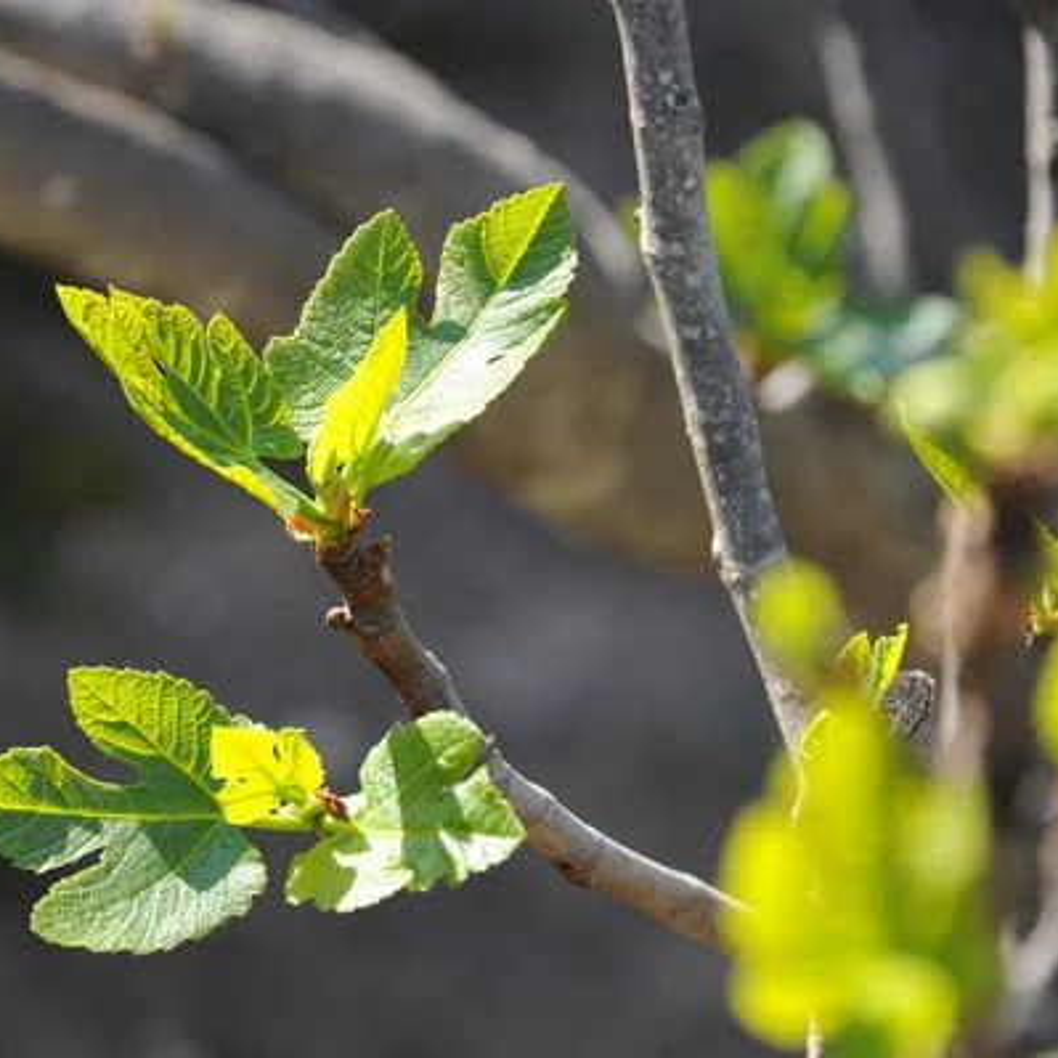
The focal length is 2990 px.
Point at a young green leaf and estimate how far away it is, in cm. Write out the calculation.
Position in the image: (120, 823)
Edge pixels: (25, 749), (242, 913)
Apparent size = sqrt((242 - 25)^2 + (913 - 749)^2) = 272 px
Actual size: about 6.5 cm
Depth = focal length * actual size / apparent size = 2990 * 6.5 / 272 = 71.5 cm
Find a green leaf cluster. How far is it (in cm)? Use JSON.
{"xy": [205, 812], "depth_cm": 71.9}
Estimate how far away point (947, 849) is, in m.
0.490
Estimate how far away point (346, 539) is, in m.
0.713
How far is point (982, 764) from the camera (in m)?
0.519
